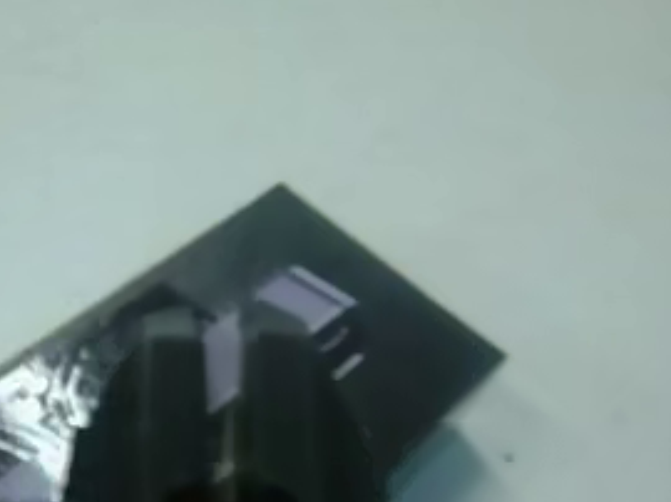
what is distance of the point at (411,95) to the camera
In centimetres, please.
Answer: Approx. 22.4 centimetres
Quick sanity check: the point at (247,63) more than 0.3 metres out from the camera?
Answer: Nope
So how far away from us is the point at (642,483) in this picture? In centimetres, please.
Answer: Approx. 14.6 centimetres
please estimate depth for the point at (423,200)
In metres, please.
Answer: Approx. 0.195 metres
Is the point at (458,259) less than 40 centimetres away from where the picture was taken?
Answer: Yep
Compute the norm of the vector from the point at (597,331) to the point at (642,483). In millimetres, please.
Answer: Approx. 37 millimetres
